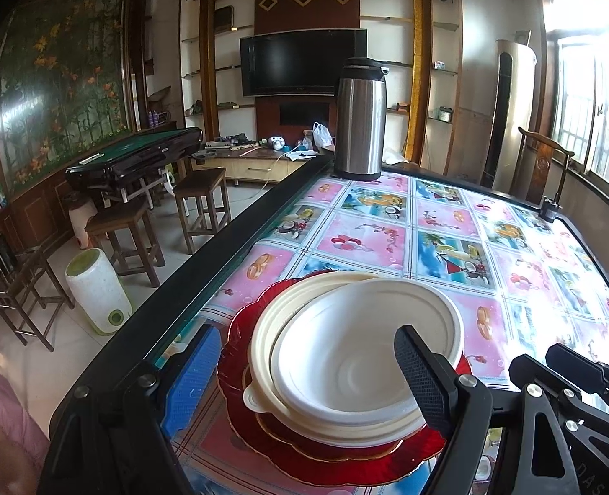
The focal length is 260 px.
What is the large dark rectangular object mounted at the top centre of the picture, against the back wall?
It is a flat-screen television.
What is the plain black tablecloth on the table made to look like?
The tablecloth isn't plain black; it is a colorful one with pink and blue patterned squares.
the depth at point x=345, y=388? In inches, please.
~6.7 inches
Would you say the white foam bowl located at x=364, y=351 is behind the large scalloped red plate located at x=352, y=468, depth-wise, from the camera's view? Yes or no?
Yes
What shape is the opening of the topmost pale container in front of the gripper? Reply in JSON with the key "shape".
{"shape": "round"}
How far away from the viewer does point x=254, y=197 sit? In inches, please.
~90.1 inches
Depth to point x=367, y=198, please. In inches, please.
~20.6 inches
